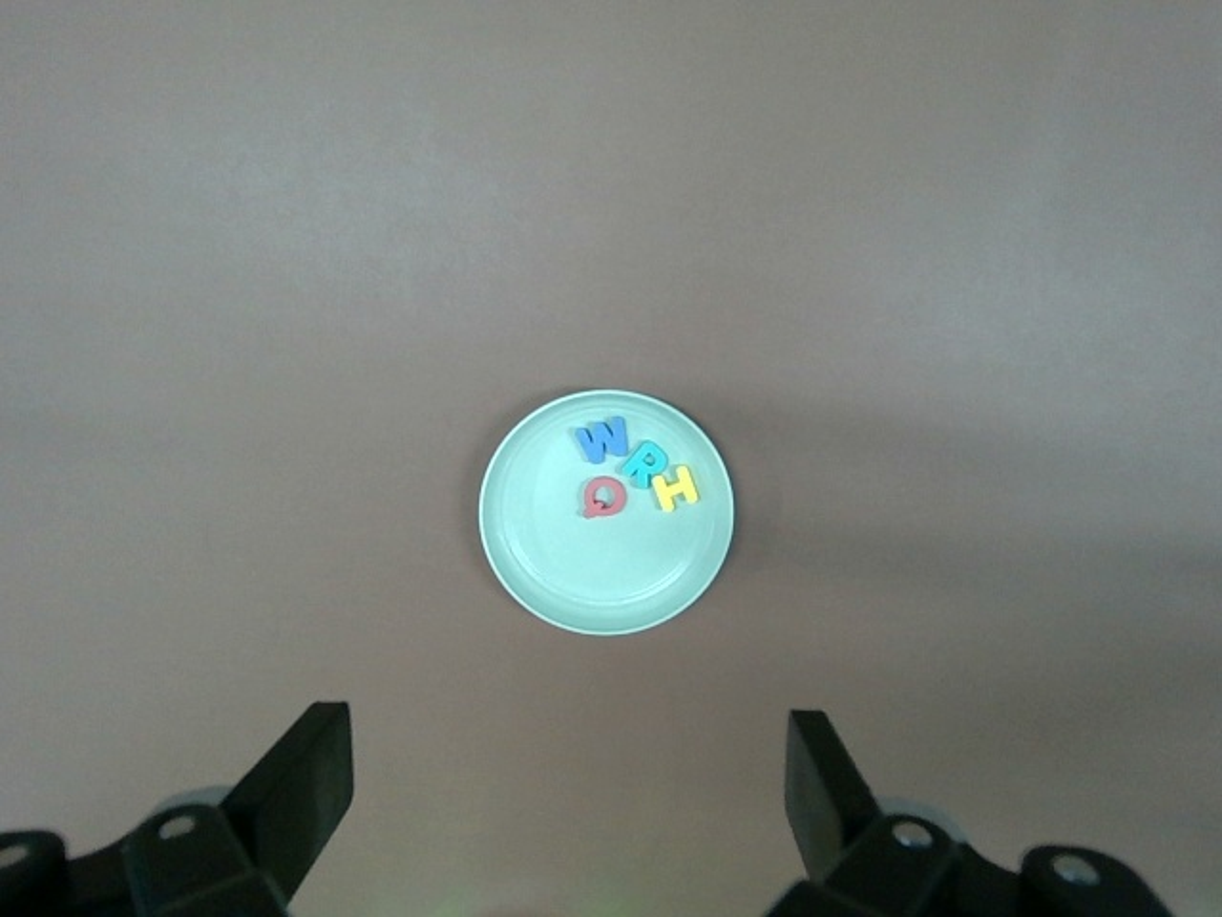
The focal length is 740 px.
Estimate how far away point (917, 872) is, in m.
0.097
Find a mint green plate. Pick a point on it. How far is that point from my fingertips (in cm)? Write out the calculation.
Where the fingertips would meet: at (570, 746), depth ≈ 16.4 cm
Mint green plate: at (621, 572), depth ≈ 61.1 cm
Ahead = object depth - fingertip depth = 61.1 - 16.4 = 44.7 cm
Right of the fingertips ≈ 1.4 cm
Down from the fingertips ≈ 2.5 cm
Straight-line distance = √(ahead² + right² + down²) = √(44.7² + 1.4² + 2.5²) = 44.8 cm
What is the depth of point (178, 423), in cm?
57.6
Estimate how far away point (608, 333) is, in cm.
57.5
